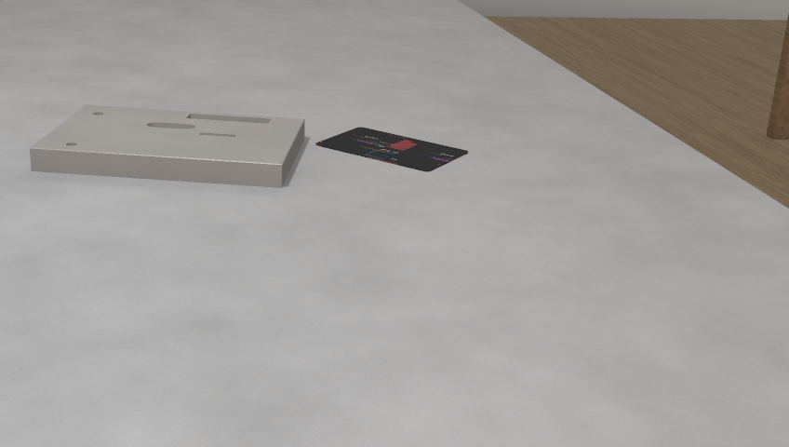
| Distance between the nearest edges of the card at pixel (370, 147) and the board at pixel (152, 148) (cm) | 0.9 |
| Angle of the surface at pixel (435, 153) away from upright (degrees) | 90 |
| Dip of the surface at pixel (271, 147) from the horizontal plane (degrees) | 0 |
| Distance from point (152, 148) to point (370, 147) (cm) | 14.4 |
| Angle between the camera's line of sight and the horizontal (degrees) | 21 |
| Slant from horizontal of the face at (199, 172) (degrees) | 90 |
